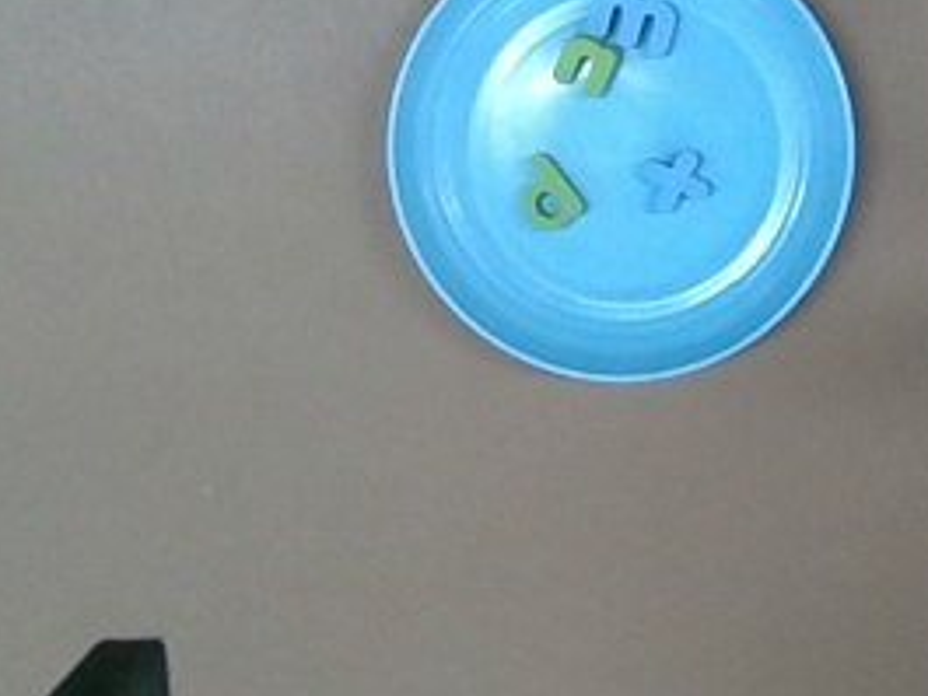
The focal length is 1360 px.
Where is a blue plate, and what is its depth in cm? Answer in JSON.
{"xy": [747, 288], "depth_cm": 59.6}
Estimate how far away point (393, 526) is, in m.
0.63
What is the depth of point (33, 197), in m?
0.61
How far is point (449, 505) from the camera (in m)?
0.63
